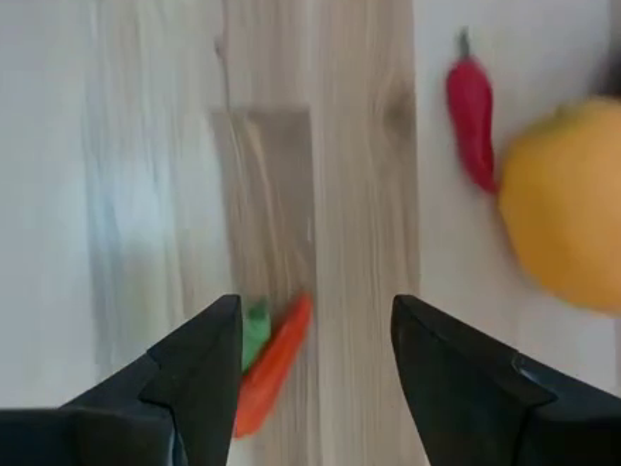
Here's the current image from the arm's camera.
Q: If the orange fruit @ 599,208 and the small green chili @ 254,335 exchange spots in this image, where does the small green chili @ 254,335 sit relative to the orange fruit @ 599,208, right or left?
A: right
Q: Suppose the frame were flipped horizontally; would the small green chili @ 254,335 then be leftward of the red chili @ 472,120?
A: no
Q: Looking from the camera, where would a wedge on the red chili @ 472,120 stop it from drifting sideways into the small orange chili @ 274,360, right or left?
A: left
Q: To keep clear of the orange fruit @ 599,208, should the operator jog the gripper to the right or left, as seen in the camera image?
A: left
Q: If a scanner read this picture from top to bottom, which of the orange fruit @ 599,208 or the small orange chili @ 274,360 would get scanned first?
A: the orange fruit
